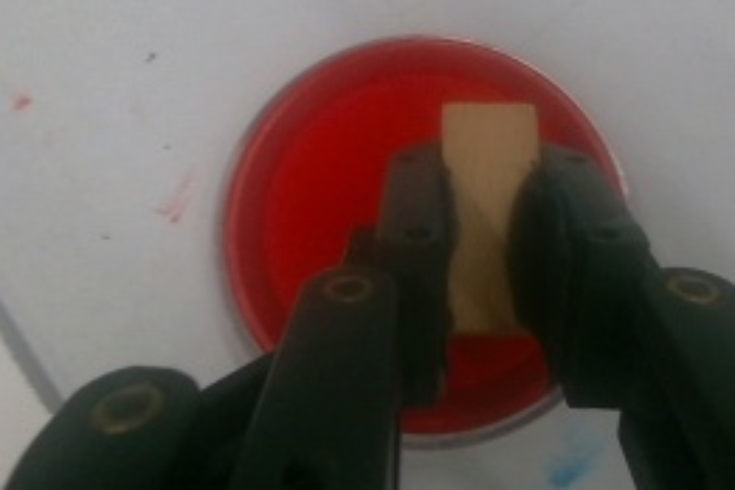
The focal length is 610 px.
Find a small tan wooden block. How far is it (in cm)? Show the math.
Position in the image: (488, 130)
Edge pixels: (491, 105), (491, 330)
Span in pixels = 330 - 105 = 225 px
True span ≈ 3.5 cm
Depth = focal length * true span / span in pixels = 610 * 3.5 / 225 = 9.5 cm
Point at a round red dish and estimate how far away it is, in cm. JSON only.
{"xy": [356, 111], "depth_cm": 12.3}
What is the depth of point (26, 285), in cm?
12.4
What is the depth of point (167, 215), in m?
0.13
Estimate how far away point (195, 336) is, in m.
0.12
